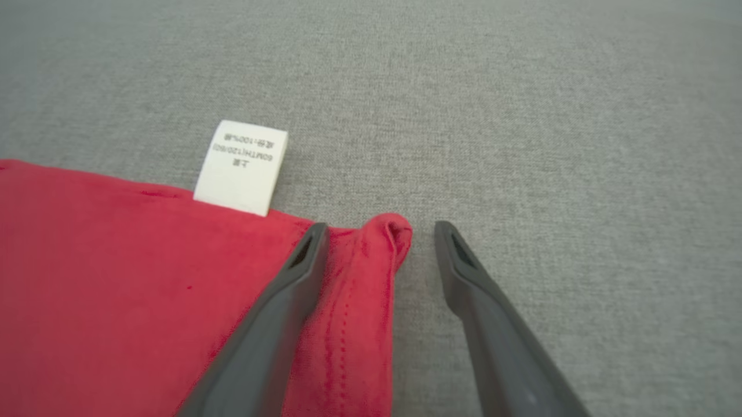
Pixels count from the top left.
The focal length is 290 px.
Say the depth of the tag.
1. 0.102 m 2. 0.225 m 3. 0.152 m
1
Depth of the red hem from the viewer?
1. 0.080 m 2. 0.177 m 3. 0.389 m
1
0.06 m of clearance, enough for the tag?
1. Yes 2. No
1
